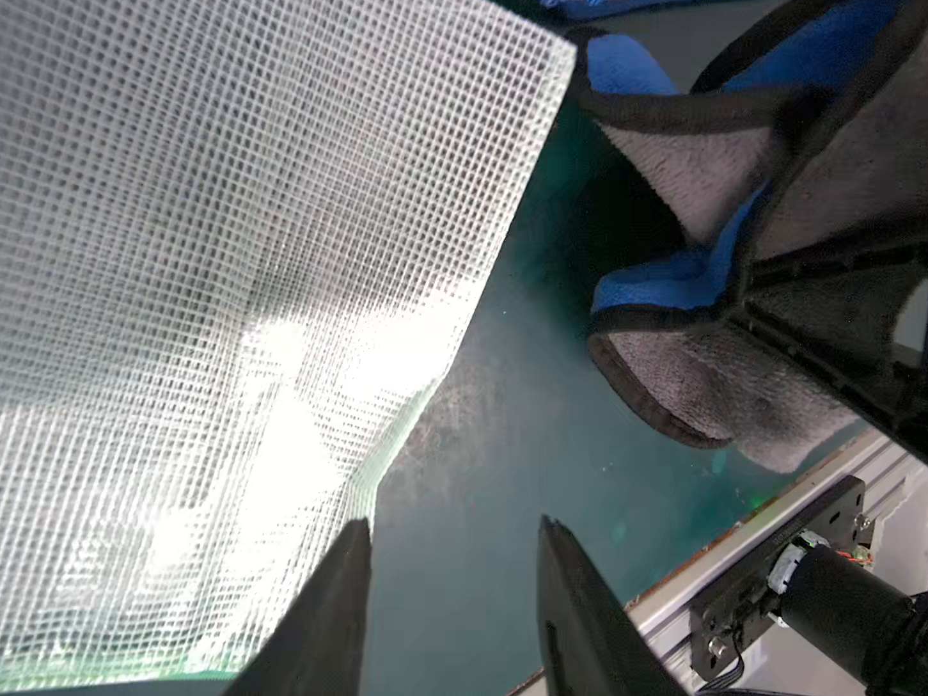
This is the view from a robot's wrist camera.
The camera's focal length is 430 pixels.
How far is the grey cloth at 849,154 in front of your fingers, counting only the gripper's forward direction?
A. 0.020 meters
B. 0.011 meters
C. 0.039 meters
C
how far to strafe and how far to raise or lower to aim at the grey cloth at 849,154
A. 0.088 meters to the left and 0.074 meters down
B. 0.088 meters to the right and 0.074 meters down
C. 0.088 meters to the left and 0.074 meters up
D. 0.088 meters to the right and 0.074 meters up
D
